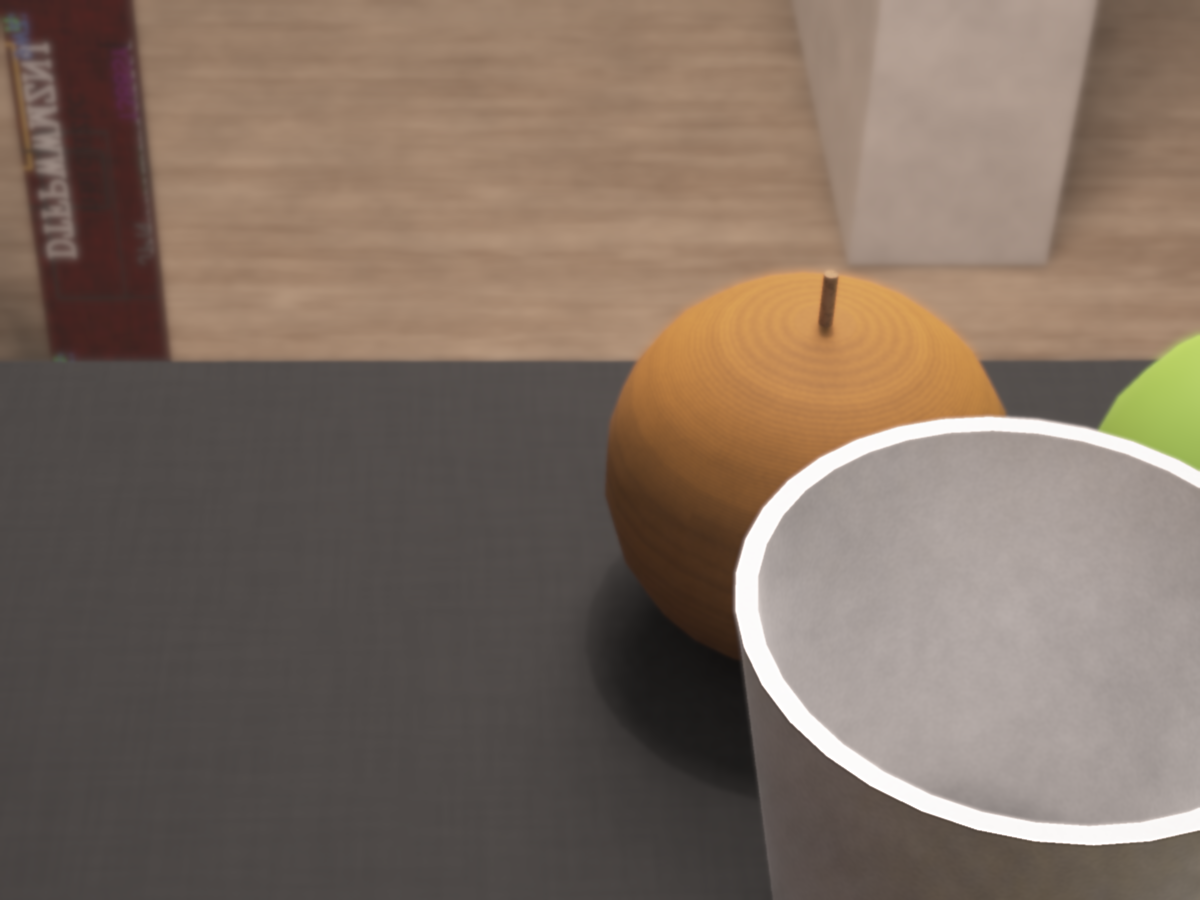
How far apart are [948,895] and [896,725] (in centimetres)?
7.4

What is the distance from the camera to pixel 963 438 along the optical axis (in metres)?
0.359

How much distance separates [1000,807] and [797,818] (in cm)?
7.9

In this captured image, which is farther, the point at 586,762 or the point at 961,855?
the point at 586,762

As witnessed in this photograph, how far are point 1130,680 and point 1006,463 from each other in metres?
0.041

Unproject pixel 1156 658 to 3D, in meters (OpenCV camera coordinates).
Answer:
(0.086, 0.032, 0.366)

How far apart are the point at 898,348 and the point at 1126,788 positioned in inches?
3.17

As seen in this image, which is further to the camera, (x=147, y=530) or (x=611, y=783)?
(x=147, y=530)

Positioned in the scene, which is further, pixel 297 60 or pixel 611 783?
pixel 297 60

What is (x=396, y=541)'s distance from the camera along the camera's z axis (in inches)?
17.66

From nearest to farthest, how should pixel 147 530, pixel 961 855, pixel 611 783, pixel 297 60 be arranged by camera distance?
pixel 961 855 < pixel 611 783 < pixel 147 530 < pixel 297 60

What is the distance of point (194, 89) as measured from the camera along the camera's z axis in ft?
6.687

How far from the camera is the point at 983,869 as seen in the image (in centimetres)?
30.5

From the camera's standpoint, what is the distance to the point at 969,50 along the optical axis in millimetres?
1747

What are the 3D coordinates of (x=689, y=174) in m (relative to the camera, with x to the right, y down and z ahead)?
(0.074, -0.229, 1.965)

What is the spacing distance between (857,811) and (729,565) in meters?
0.084

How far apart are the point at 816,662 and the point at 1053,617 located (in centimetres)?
4.0

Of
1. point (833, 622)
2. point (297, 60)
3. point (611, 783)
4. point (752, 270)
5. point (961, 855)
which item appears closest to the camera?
point (961, 855)

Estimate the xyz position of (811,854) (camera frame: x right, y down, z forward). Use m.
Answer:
(0.029, 0.056, 0.330)

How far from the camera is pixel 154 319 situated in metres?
1.619

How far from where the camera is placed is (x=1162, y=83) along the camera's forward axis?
210.1 centimetres

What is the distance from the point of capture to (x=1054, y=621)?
374mm

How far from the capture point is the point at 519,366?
49.0 centimetres
